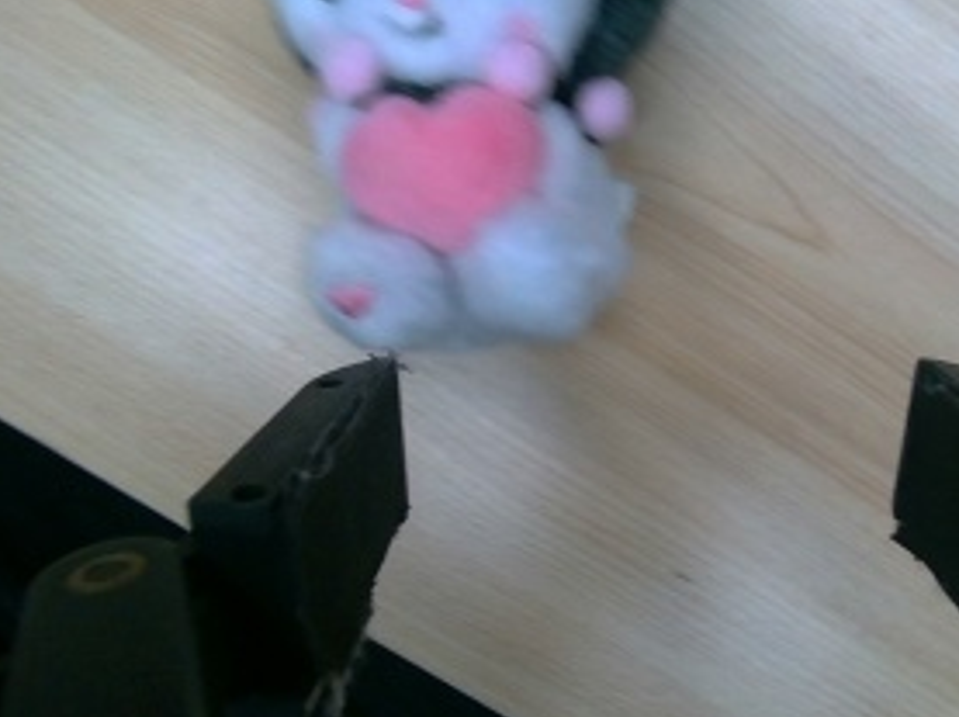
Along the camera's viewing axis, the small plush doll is 4.5 inches out.
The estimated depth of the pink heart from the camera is 4.4 inches.
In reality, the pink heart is 1.0 inches wide.
